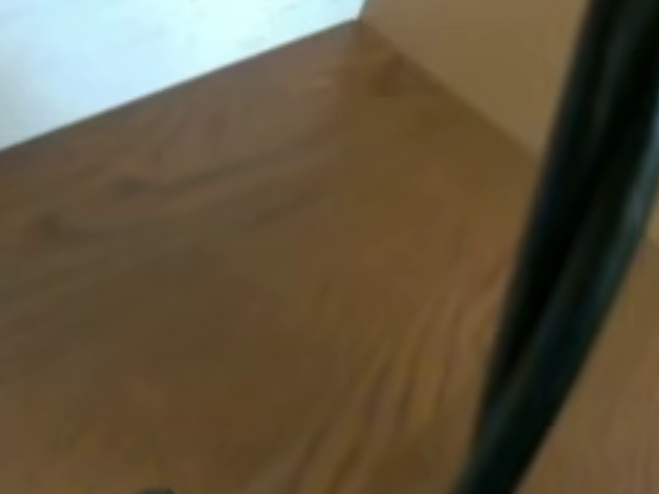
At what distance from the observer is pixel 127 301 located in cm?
65.0

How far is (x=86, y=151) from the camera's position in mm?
739

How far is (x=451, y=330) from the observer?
731 mm

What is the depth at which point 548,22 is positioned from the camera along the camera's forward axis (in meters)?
0.882

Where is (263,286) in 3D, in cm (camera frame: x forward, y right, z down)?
(69.9, -4.4, 2.8)

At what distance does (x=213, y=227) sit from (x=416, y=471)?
0.771ft

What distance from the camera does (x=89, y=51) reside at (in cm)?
71.3

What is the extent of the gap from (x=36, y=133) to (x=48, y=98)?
32 millimetres

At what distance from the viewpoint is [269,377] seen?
64.1 centimetres

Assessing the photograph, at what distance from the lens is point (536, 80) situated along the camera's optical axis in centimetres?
91.7

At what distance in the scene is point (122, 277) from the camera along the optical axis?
66.3cm

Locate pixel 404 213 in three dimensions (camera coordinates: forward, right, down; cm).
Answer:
(81.5, 6.6, -2.9)

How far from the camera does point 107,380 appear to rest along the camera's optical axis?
23.67 inches

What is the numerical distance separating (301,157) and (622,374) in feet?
1.058

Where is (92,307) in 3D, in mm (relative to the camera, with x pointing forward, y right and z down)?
(637, -148, 38)
